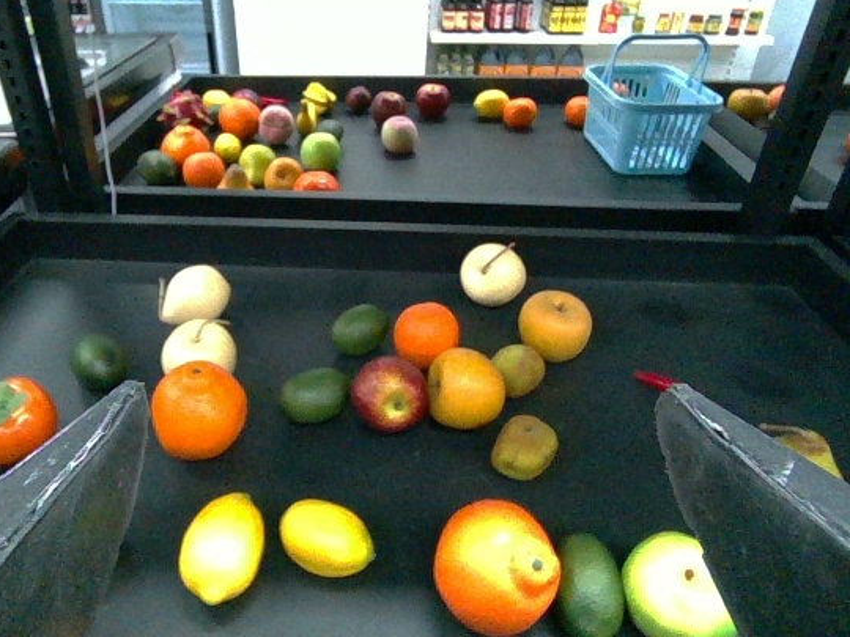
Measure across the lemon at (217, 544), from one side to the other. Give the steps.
Real size: about 6.7 cm
Edges: (187, 529), (259, 565)
Size in pixels = sqrt((259 - 187)^2 + (565 - 529)^2) = 80 px
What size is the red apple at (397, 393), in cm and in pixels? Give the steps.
Real size: about 7.7 cm
Edges: (351, 393), (427, 393)
Size in pixels = 427 - 351 = 76 px
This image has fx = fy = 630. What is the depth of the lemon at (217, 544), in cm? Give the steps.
Distance from the camera = focal length * real size / size in pixels = 630 * 6.7 / 80 = 52.8 cm
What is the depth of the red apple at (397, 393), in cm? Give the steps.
Distance from the camera = focal length * real size / size in pixels = 630 * 7.7 / 76 = 63.8 cm
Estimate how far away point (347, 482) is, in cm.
60.6
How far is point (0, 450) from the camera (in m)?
0.59
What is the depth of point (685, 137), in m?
1.16
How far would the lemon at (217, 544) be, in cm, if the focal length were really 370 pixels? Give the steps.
Distance from the camera = focal length * real size / size in pixels = 370 * 6.7 / 80 = 31.0 cm
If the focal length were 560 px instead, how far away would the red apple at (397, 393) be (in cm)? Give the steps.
Distance from the camera = focal length * real size / size in pixels = 560 * 7.7 / 76 = 56.7 cm
